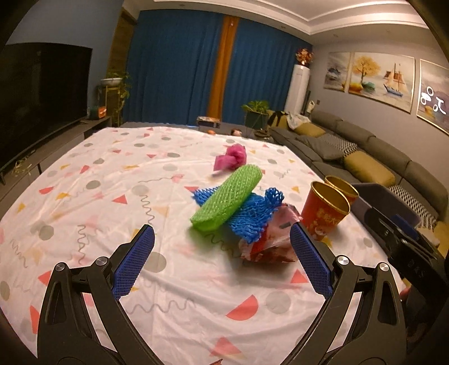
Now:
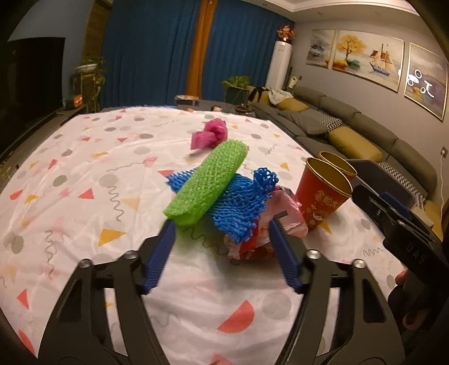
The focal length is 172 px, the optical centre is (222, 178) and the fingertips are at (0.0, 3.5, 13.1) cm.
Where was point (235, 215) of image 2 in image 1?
[249, 223]
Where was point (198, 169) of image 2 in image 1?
[220, 187]
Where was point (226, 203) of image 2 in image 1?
[242, 215]
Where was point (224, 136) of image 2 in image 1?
[243, 160]
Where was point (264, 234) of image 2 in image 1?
[271, 240]
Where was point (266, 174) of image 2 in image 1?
[275, 193]
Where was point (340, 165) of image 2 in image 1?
[343, 188]
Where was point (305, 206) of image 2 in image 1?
[309, 222]
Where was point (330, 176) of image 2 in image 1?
[331, 197]
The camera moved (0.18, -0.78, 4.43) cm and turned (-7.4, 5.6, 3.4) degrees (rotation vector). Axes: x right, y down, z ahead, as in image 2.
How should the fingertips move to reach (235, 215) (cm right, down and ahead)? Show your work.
Match in image 1: (249, 223)
Lens distortion: too large to triangulate
Depth by eye: about 14.6 cm
Right of the camera = (x - centre x) * depth / focal length = (235 - 222) * 14.6 / 172 = 1.1 cm
Down from the camera = (y - centre y) * depth / focal length = (215 - 178) * 14.6 / 172 = 3.1 cm
From the fingertips = (right, down, depth) - fingertips = (1.1, 3.1, 14.6) - (0.0, 3.5, 13.1) = (1.1, -0.4, 1.5) cm
Between the fingers? no
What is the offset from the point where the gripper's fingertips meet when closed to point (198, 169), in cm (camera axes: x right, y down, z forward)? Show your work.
Match in image 1: (220, 187)
Lens distortion: small
Corrected for the turn = (220, 187) rotated by (7.4, -5.6, -3.4) degrees = (203, 165)
Shift in x = 203 - 198 = 5 px, too small to triangulate
Depth by eye: about 19.7 cm
Right of the camera = (x - centre x) * depth / focal length = (198 - 222) * 19.7 / 172 = -2.7 cm
Down from the camera = (y - centre y) * depth / focal length = (169 - 178) * 19.7 / 172 = -1.0 cm
From the fingertips = (right, down, depth) - fingertips = (-2.7, -1.0, 19.7) - (0.0, 3.5, 13.1) = (-2.7, -4.5, 6.6) cm
Between the fingers? no
